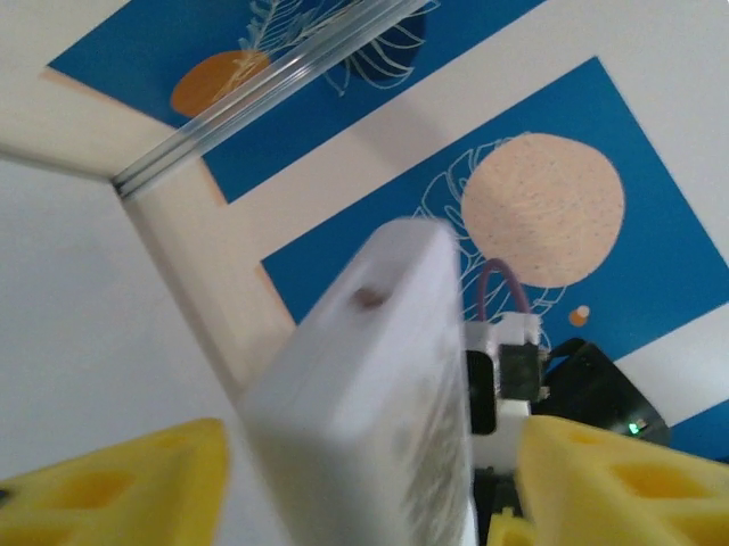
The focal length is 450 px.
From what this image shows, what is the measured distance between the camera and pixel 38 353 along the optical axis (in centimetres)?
43.4

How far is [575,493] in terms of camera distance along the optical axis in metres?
0.067

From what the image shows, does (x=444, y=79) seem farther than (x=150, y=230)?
No

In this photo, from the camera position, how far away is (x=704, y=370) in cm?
66.0

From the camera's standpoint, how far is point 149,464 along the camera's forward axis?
0.071 metres

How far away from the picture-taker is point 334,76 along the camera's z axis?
72.2cm

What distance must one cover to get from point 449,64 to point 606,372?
0.599m

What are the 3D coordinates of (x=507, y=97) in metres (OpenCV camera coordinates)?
(0.220, -0.271, 0.688)

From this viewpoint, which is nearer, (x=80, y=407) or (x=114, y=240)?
(x=80, y=407)

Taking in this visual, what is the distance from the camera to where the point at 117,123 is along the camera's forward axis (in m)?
0.626

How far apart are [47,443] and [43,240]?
24.5 centimetres

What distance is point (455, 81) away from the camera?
697mm

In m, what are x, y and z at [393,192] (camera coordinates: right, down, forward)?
(0.045, -0.127, 0.716)

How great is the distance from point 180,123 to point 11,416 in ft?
1.607

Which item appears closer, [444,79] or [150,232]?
[444,79]

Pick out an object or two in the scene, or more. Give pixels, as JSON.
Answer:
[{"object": "blurred remote", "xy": [365, 398]}]

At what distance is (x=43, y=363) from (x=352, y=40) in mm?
606

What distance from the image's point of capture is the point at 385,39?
708 mm
